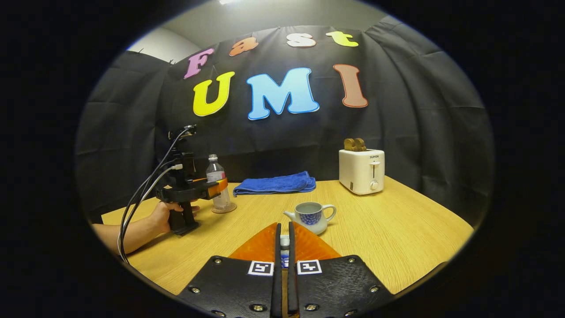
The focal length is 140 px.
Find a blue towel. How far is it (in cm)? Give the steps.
Location: (299, 182)
Opposite edges: (236, 186), (315, 181)
Apparent size = √((315 - 236)² + (186 - 181)²) = 79 px
Physical size ≈ 32.0 cm
Depth = focal length · physical size / apparent size = 140 · 32.0 / 79 = 56.7 cm
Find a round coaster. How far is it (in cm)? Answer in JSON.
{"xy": [230, 208], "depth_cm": 38.4}
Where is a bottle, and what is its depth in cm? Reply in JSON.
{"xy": [214, 171], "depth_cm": 35.2}
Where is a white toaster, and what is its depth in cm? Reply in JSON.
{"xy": [362, 164], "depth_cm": 37.8}
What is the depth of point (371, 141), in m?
0.564
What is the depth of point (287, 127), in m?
0.605
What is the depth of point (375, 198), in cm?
35.4
